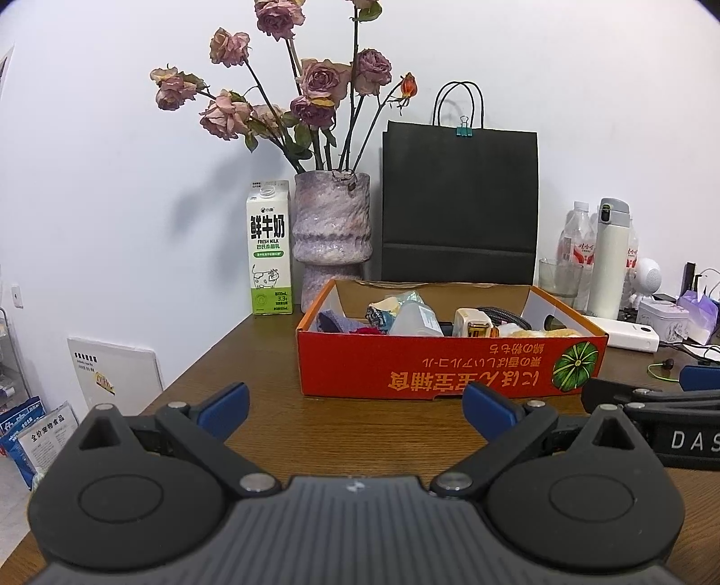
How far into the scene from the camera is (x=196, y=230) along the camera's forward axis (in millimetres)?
669

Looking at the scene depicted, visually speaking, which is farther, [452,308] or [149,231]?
[149,231]

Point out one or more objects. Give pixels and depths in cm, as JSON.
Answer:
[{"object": "white charger plug", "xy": [470, 323], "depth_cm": 34.9}, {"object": "red cardboard box", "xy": [450, 364], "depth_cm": 30.4}, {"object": "pale plastic bottle", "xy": [416, 318], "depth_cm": 35.4}, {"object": "milk carton", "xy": [269, 247], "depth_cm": 55.5}, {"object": "black paper bag", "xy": [458, 202], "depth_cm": 50.0}]

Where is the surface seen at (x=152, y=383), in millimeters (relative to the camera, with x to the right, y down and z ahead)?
(-567, 227, 788)

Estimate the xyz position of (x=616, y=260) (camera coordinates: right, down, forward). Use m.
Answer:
(0.443, -0.070, 0.446)

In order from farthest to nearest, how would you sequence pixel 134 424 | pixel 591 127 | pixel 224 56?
pixel 591 127
pixel 224 56
pixel 134 424

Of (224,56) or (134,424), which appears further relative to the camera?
(224,56)

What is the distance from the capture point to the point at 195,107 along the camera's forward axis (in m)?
0.594

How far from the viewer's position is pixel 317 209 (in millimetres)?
504

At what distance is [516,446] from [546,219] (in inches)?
25.62

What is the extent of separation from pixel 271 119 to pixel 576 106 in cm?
61.4

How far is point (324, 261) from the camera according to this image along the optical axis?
1.706 ft

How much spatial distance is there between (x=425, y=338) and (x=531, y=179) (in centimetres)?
35.3

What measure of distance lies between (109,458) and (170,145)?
2.564 feet

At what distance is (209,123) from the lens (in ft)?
1.257

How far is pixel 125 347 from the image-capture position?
2.528ft

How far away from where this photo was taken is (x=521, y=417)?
0.093 metres

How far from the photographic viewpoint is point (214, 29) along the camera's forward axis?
0.538 meters
